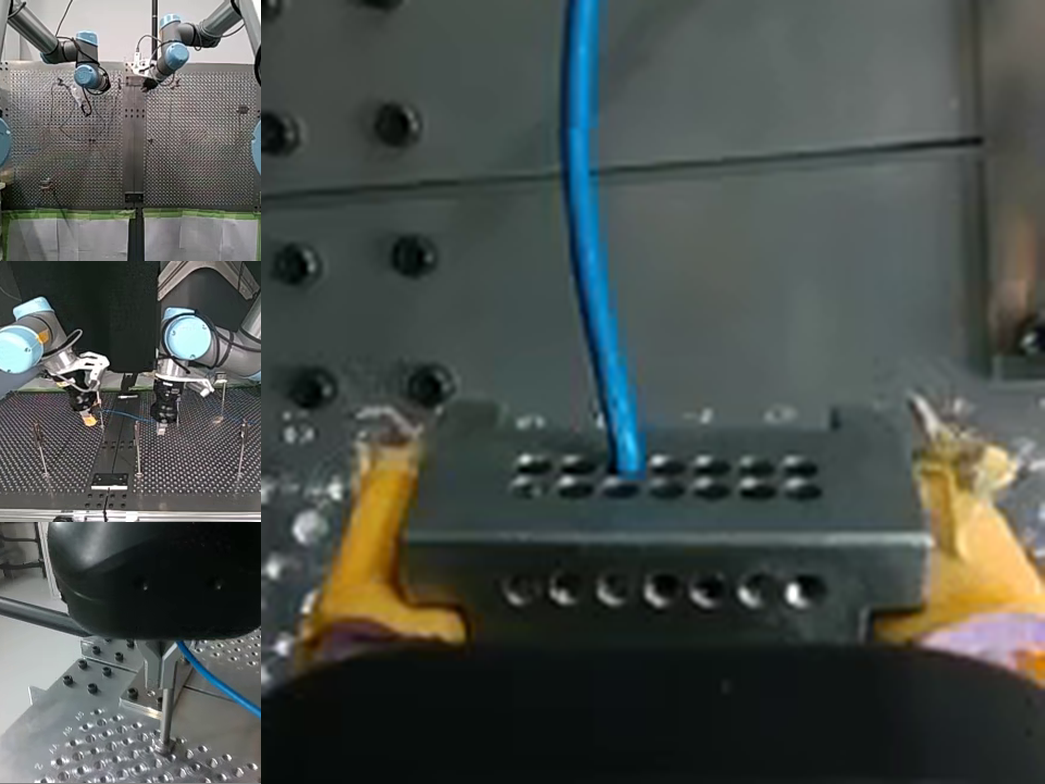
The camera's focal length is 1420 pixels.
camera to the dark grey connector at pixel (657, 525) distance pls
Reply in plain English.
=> The camera is 0.114 metres from the dark grey connector at pixel (657, 525).
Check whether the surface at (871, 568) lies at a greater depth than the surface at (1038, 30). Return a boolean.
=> false
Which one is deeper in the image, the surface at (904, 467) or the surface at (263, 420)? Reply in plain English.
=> My answer is the surface at (263, 420).
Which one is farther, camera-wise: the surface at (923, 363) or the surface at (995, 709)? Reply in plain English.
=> The surface at (923, 363), I'd say.
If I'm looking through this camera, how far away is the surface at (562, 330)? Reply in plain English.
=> Roughly 0.330 metres.
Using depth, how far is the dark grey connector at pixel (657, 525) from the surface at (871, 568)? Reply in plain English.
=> Roughly 0.017 metres.
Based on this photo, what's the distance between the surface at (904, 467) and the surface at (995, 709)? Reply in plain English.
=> Just about 0.040 metres.
